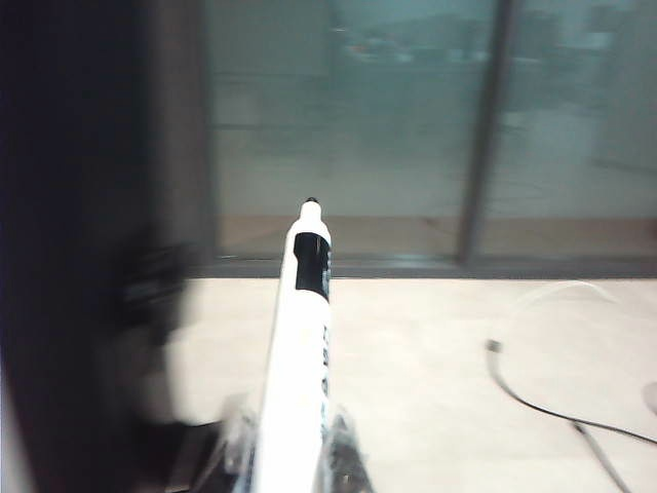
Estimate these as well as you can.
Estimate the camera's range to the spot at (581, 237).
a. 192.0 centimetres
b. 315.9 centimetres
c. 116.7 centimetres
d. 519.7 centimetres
a. 192.0 centimetres
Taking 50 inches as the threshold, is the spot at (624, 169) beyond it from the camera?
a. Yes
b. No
a. Yes
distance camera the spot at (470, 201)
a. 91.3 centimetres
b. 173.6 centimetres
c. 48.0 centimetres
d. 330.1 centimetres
b. 173.6 centimetres
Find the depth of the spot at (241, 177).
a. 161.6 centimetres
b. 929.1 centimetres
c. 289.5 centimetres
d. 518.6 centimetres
a. 161.6 centimetres
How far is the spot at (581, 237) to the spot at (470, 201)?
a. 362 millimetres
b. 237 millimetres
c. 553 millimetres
c. 553 millimetres
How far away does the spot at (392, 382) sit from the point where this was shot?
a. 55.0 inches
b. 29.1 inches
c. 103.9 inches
a. 55.0 inches
